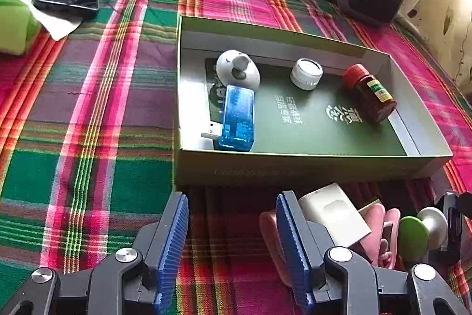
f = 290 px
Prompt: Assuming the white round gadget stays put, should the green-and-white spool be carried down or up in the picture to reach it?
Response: up

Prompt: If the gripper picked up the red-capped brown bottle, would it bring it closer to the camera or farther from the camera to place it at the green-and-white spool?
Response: closer

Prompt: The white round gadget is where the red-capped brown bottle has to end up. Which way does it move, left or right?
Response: left

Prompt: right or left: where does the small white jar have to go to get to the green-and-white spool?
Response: right

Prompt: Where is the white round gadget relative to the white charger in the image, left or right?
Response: left

